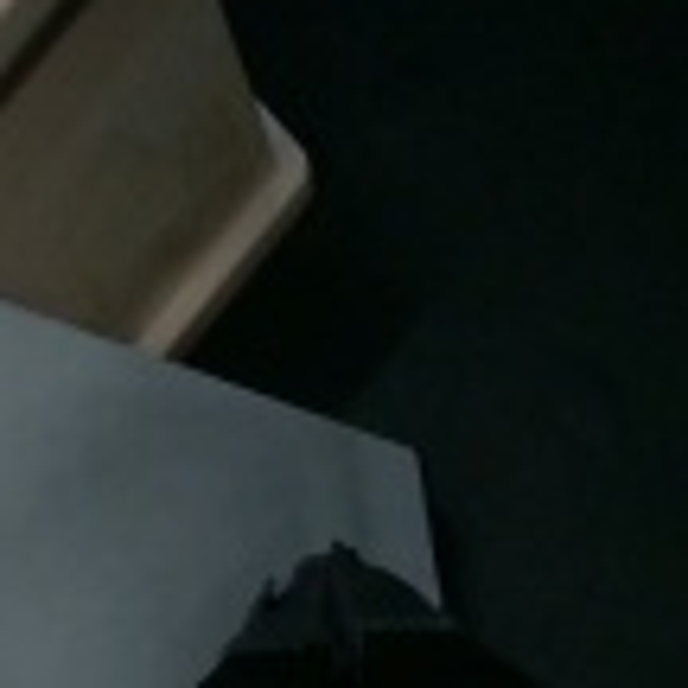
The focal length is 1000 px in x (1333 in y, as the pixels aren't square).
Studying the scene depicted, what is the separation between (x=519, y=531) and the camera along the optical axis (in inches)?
9.72

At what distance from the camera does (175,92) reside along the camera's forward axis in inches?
9.66

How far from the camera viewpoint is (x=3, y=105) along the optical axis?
0.212m

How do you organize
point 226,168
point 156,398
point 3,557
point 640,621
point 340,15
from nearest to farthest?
point 3,557 < point 156,398 < point 640,621 < point 226,168 < point 340,15

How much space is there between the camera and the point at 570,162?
28.2 cm

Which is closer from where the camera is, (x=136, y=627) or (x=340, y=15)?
(x=136, y=627)

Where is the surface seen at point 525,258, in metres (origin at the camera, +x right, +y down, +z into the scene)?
(0.048, -0.017, 0.274)

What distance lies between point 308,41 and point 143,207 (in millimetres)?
86

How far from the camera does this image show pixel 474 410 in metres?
0.261

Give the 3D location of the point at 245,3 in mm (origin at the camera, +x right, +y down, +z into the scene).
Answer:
(-32, -81, 329)

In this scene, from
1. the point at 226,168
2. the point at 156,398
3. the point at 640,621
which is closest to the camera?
the point at 156,398

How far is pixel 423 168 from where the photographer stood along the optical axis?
0.957ft

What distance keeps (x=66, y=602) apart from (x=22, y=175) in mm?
96

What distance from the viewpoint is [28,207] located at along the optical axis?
0.229 metres

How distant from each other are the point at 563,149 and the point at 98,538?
0.170m

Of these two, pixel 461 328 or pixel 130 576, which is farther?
pixel 461 328

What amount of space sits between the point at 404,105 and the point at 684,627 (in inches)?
5.41

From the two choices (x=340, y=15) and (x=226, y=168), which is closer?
(x=226, y=168)

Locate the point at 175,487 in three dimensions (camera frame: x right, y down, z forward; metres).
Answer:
(-0.031, 0.019, 0.179)

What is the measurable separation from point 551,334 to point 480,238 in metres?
0.029

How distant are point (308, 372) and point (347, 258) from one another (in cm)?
2.8

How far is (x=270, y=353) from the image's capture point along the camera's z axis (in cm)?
28.0

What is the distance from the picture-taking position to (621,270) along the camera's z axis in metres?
0.267
